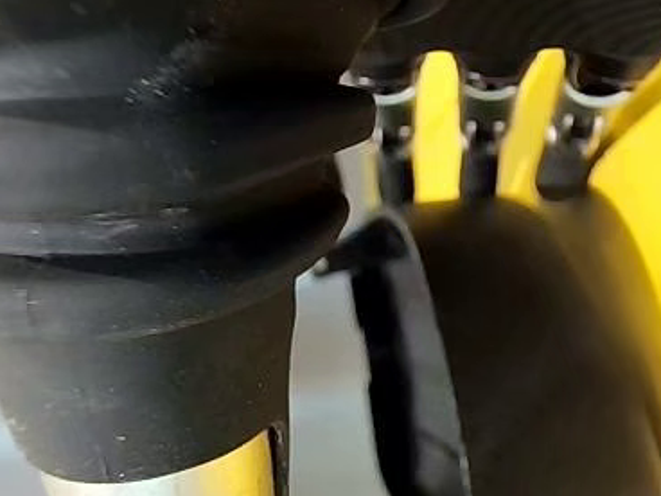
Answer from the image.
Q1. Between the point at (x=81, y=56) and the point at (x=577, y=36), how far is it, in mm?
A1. That's roughly 84mm.

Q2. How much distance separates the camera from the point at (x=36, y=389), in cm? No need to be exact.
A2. The depth is 7cm.

